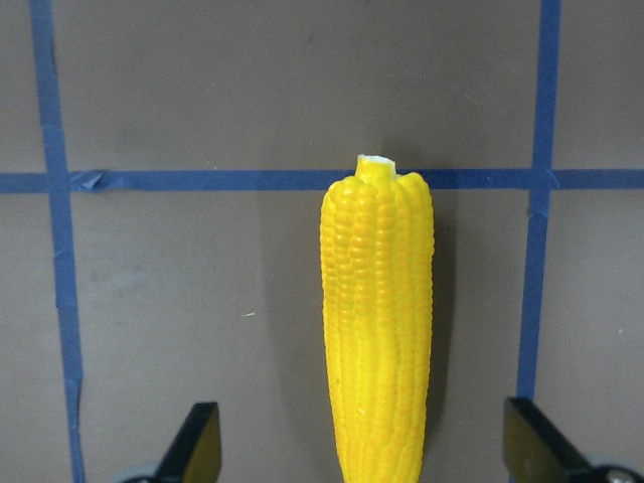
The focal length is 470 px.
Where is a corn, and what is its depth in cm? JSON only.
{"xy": [376, 225], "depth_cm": 19.0}
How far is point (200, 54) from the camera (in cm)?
22.0
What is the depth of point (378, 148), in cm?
22.9
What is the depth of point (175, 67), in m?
0.220
